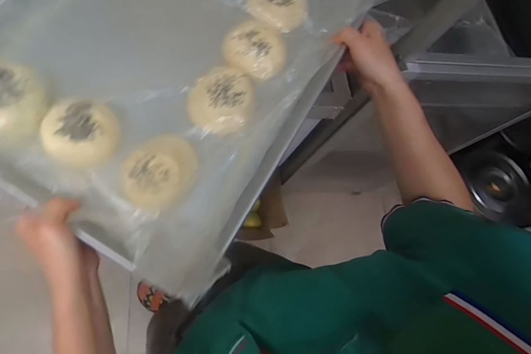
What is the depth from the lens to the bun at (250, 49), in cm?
47.6
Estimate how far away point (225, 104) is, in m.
0.427
